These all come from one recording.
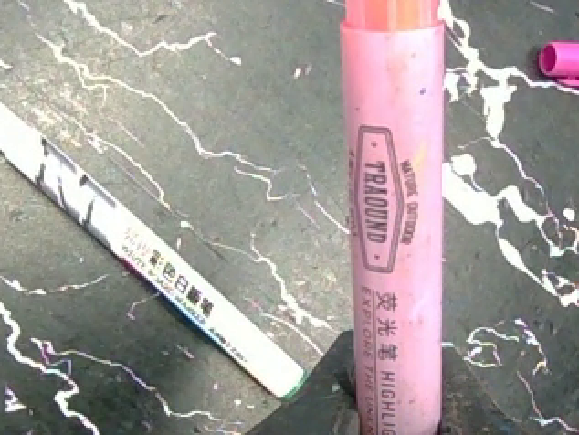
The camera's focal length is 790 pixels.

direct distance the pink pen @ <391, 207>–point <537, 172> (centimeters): 18.2
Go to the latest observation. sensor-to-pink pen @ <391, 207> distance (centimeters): 8.7
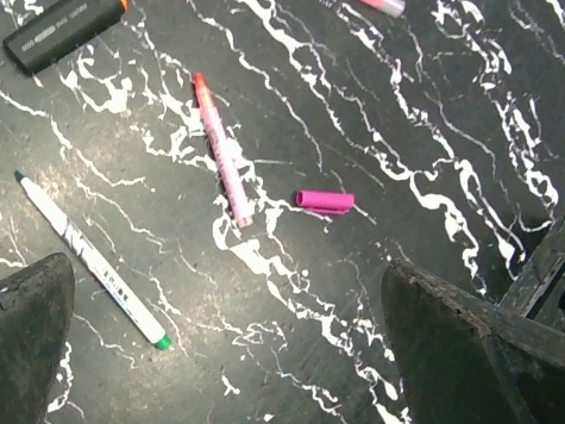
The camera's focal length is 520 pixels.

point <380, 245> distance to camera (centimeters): 39.5
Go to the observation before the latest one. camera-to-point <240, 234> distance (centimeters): 22.4
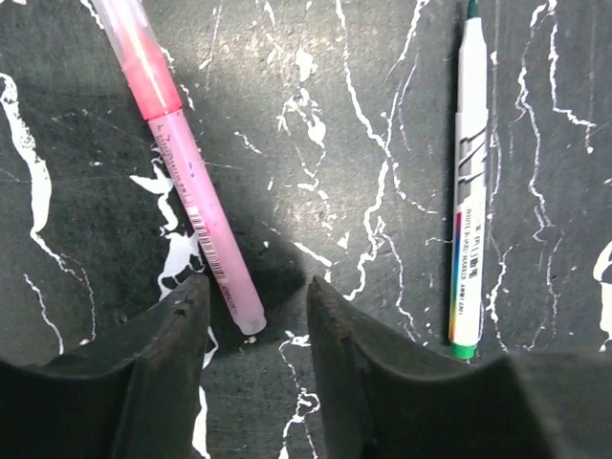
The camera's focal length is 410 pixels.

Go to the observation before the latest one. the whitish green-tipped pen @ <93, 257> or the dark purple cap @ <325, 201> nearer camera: whitish green-tipped pen
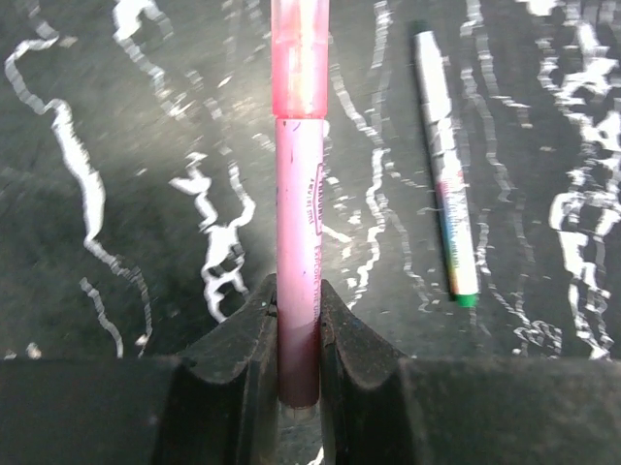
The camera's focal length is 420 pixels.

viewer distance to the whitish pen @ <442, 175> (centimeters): 19.3
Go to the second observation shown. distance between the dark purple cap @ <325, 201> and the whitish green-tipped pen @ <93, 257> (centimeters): 16.1
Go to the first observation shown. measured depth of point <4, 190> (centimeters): 20.7
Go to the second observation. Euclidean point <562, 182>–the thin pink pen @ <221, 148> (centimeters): 33.9
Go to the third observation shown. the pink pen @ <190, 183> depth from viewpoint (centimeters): 12.7
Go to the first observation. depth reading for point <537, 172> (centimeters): 25.4
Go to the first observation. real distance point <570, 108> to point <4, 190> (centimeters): 17.6
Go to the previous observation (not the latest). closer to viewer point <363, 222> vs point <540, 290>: point <363, 222>
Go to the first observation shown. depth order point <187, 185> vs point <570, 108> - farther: point <570, 108>
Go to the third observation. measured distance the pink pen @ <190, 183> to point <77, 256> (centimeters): 4.8
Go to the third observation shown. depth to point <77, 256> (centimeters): 13.2
